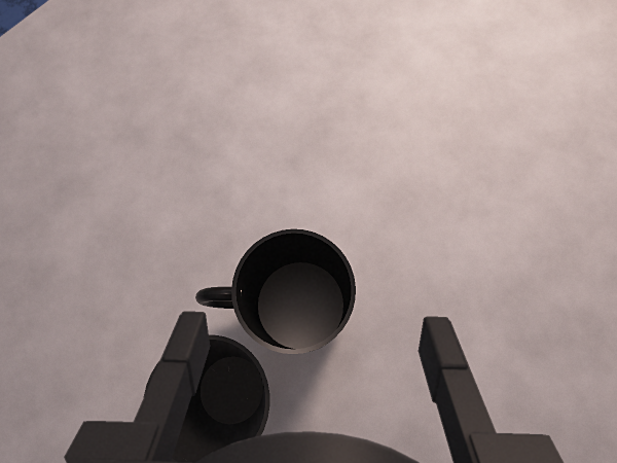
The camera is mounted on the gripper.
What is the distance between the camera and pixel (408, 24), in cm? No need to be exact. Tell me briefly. Roughly 47 cm from the viewpoint.
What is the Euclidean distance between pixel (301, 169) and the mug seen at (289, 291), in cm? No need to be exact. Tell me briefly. About 12 cm.
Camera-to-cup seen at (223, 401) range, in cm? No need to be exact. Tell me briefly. Somewhere near 37 cm.
